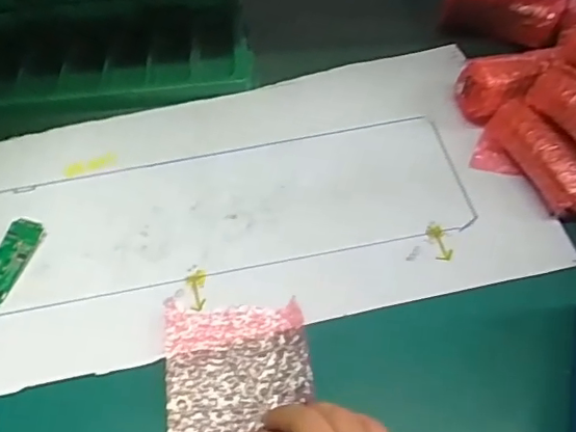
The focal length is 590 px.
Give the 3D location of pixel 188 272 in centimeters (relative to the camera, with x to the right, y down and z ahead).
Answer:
(-7.7, 4.4, 44.7)

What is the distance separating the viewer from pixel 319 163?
0.506 metres

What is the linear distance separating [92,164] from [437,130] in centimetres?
30.3

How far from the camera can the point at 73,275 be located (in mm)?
445

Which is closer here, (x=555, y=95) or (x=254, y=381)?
(x=254, y=381)

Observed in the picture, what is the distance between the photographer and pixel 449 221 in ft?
1.536

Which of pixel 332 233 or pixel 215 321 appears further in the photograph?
pixel 332 233

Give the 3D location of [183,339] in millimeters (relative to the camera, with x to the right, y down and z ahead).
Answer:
(-73, 86, 405)

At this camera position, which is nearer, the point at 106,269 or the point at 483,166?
the point at 106,269

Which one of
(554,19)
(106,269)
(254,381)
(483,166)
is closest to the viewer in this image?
(254,381)

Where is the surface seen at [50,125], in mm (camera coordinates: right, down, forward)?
(-218, -83, 529)

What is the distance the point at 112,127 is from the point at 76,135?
1.33 inches

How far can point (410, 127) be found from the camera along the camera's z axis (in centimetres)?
52.5

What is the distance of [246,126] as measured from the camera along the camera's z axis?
1.756 ft

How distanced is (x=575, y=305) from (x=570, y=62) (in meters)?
0.191

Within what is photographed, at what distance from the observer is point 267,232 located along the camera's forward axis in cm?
46.7

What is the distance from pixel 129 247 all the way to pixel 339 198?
0.574ft

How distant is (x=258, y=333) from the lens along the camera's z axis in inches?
16.22

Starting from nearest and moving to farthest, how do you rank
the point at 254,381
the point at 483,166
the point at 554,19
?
1. the point at 254,381
2. the point at 483,166
3. the point at 554,19

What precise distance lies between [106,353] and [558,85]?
1.303 feet

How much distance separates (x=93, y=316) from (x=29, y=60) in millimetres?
287

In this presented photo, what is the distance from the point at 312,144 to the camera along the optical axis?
0.519 m

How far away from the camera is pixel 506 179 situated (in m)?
0.502
